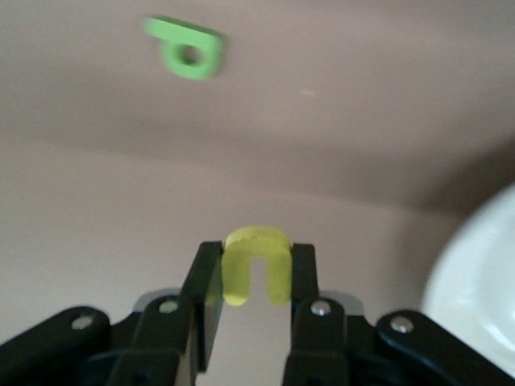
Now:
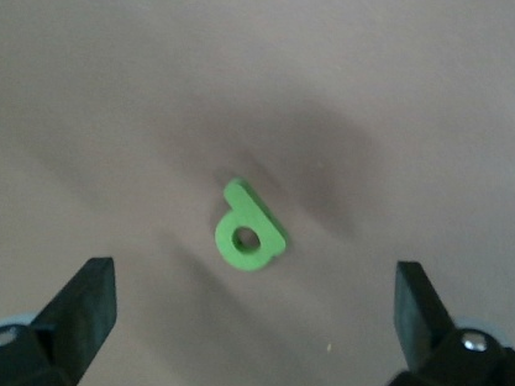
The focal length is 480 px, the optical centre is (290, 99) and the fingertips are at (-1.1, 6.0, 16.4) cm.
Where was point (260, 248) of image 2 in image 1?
[203, 54]
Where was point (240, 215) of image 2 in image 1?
[174, 41]
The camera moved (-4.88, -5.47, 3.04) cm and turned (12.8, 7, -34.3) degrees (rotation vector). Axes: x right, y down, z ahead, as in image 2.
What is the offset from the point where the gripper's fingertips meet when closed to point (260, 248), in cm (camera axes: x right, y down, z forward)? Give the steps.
In image 1: (203, 54)
Lens distortion: small
Without the rotation = (203, 54) rotated by (-12.8, -7, 34.3) degrees = (155, 96)
Parallax in y = 96 - 248 = -152 px
Pixels from centre = 96 - 99 = -3 px
Depth = (focal length · move down - pixels from centre · move ahead) / parallax = (480 · (-5.47) - (-3) · 3.04) / (-152) = (-2625.6 - (-9.12)) / (-152) = -2616.48 / (-152) = 17.2 cm
Right of the camera = (x - centre x) · depth / focal length = (260 - 290) · 17.2 / 480 = -1.1 cm
Down from the camera = (y - centre y) · depth / focal length = (248 - 99) · 17.2 / 480 = 5.3 cm
From the fingertips = (right, down, depth) - fingertips = (-1.1, 5.3, 17.2) - (-1.1, 6.0, 16.4) = (0.0, -0.7, 0.8) cm
Between the fingers? maybe
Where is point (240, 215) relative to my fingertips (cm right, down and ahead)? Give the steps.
In image 1: (174, 41)
Lens distortion: small
Without the rotation = (174, 41) rotated by (-12.8, -7, 34.3) degrees = (139, 69)
Parallax in y = 69 - 215 = -146 px
Pixels from centre = 69 - 99 = -30 px
Depth = (focal length · move down - pixels from centre · move ahead) / parallax = (480 · (-5.47) - (-30) · 3.04) / (-146) = (-2625.6 - (-91.2)) / (-146) = -2534.4 / (-146) = 17.4 cm
Right of the camera = (x - centre x) · depth / focal length = (240 - 290) · 17.4 / 480 = -1.8 cm
Down from the camera = (y - centre y) · depth / focal length = (215 - 99) · 17.4 / 480 = 4.2 cm
From the fingertips = (right, down, depth) - fingertips = (-1.8, 4.2, 17.4) - (-1.1, 6.0, 16.4) = (-0.7, -1.8, 1.0) cm
Between the fingers? maybe
